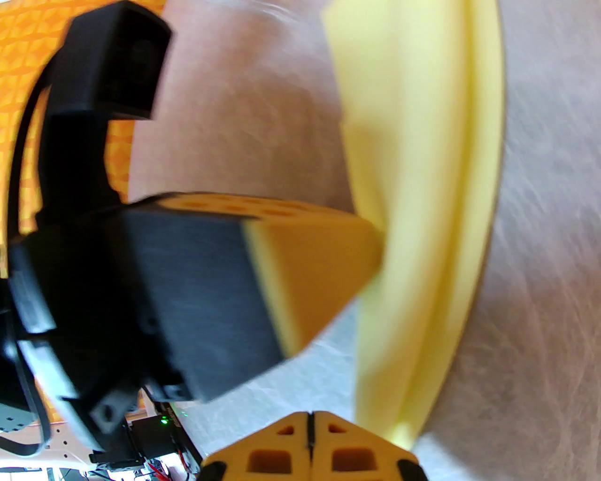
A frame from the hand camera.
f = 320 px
Depth reading at the point at (292, 368)?
[A] 86 millimetres
[B] 142 millimetres
Answer: B
The point at (152, 151) is how far from the camera?
[A] 211 millimetres
[B] 326 millimetres
[C] 506 millimetres
Answer: B
Find the difference in distance from the camera, the point at (331, 160) versus the point at (101, 114).
[A] 35 millimetres
[B] 290 millimetres
[C] 144 millimetres
[D] 71 millimetres
Answer: A
I need the actual distance from the point at (152, 151) to the point at (438, 377), not the on-screen one.
[A] 796 millimetres
[B] 79 millimetres
[C] 170 millimetres
[D] 368 millimetres
Answer: D
Less than 200 millimetres from the camera: is that where the point at (501, 340) is?
[A] Yes
[B] No
Answer: A
Depth reading at the point at (438, 377)?
[A] 84 millimetres
[B] 249 millimetres
[C] 145 millimetres
Answer: A
